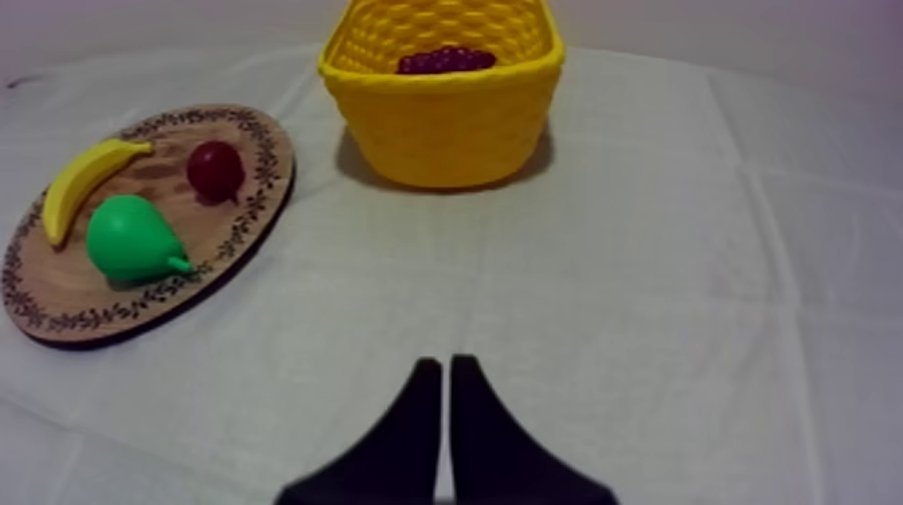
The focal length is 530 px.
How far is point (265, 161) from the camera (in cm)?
42.0
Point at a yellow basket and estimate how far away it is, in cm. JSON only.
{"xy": [442, 120], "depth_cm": 34.3}
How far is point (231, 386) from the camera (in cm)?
28.4
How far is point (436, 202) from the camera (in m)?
0.395
